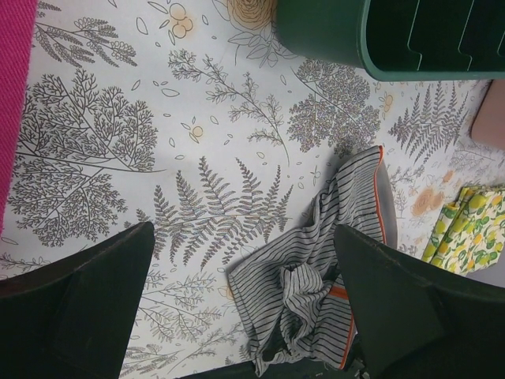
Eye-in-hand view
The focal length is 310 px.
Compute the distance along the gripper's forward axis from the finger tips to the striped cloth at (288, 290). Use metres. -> Looks like 0.032 metres.
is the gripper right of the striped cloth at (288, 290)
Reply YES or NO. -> NO.
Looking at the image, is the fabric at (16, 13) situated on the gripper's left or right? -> Left.
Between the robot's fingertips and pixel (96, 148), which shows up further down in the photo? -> The robot's fingertips are further down in the photo.
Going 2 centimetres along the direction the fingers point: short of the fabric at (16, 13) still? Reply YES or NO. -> YES.
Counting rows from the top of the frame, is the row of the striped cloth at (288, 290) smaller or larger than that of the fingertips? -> The row number is larger for the striped cloth at (288, 290).
